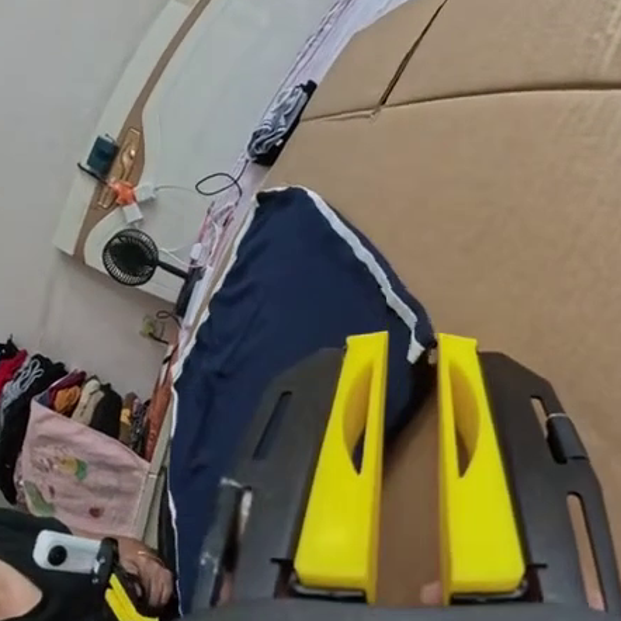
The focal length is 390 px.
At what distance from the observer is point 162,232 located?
1.84m

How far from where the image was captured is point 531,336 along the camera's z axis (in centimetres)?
19.2

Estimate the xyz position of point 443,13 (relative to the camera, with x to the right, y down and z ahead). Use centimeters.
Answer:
(17.8, -47.6, 50.4)

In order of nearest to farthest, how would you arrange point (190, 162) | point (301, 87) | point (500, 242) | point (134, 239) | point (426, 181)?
point (500, 242)
point (426, 181)
point (301, 87)
point (134, 239)
point (190, 162)

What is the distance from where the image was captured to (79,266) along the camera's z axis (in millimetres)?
2019

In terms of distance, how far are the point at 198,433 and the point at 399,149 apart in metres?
0.63

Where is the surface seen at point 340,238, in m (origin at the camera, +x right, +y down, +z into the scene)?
(0.033, -0.084, 0.454)

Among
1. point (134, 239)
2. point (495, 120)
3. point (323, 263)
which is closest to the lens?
point (495, 120)

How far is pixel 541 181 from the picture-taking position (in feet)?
0.73

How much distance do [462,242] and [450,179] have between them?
8.0 centimetres

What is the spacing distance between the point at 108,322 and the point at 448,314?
2299 millimetres

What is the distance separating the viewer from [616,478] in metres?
0.12

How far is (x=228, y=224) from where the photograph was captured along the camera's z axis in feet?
4.87

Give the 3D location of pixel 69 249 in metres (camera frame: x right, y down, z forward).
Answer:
(-1.235, -0.319, 1.850)

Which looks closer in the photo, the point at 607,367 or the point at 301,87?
the point at 607,367

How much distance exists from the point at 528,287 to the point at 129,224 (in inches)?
74.39

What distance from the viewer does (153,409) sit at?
1971 mm

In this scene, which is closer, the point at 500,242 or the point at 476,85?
the point at 500,242

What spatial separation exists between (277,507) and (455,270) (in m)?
0.24

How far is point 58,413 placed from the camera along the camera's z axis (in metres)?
1.75

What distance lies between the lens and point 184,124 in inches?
67.41

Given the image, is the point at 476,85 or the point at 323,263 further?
the point at 323,263

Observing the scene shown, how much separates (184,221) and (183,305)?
1.623 feet
